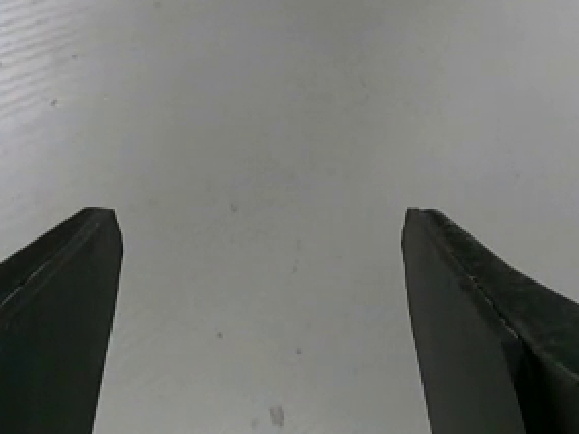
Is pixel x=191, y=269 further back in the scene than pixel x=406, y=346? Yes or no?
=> No.
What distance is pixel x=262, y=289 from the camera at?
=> 328 millimeters.
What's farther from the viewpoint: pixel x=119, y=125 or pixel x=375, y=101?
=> Pixel x=375, y=101.
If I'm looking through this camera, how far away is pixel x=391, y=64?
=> 391 millimeters.
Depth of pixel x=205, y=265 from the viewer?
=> 317 millimeters.
